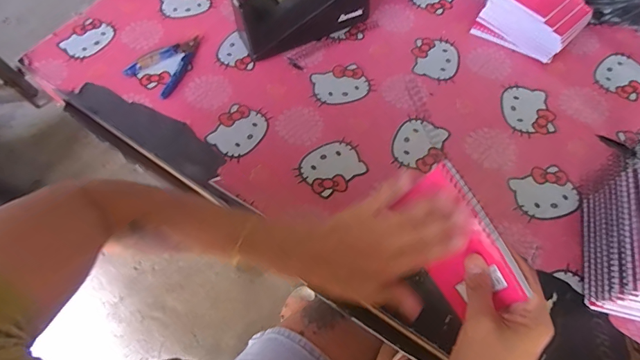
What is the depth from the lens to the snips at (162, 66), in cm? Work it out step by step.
Edge pixels: (200, 39), (159, 95)
Actual span parallel to the image plane ≈ 10.4 cm
Apparent span = √((200 - 159)² + (95 - 39)²) = 69 px
Focal length ≈ 400 px
Depth = focal length · actual span / apparent span = 400 · 10.4 / 69 = 60.3 cm
